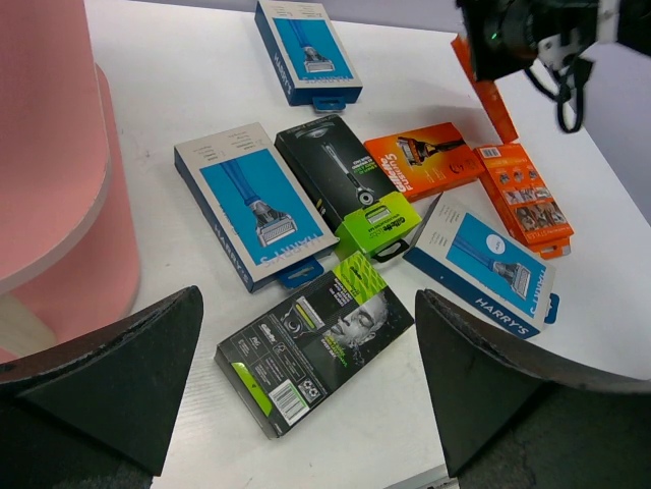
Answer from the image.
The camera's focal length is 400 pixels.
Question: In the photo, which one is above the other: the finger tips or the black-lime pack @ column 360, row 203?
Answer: the black-lime pack @ column 360, row 203

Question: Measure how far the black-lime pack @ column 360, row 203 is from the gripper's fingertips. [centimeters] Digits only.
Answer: 33.3

